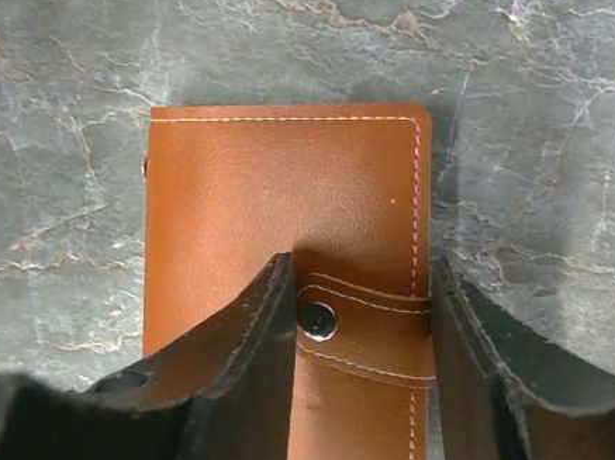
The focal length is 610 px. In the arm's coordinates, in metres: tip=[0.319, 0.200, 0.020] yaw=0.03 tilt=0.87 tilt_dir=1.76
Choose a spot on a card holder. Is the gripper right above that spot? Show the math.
Card holder: pixel (299, 177)
Spot straight below the gripper: (366, 265)
Offset right in the picture: about -0.016 m
Offset up in the picture: about 0.022 m
Picture right, in the arm's axes = (cos(yaw), sin(yaw)) = (cos(0.03), sin(0.03)) = (1.000, 0.030)
Picture up, in the arm's axes = (-sin(yaw), cos(yaw)) = (-0.030, 1.000)
Move = offset right * picture right + offset up * picture up = -0.016 * (1.000, 0.030) + 0.022 * (-0.030, 1.000) = (-0.017, 0.022) m
Target = tip + move = (0.319, 0.200) + (-0.017, 0.022) = (0.302, 0.222) m
Length of the move = sqrt((-0.017)^2 + 0.022^2) = 0.028 m
Lined up (within 0.02 m)? 0.028 >= 0.02, so no
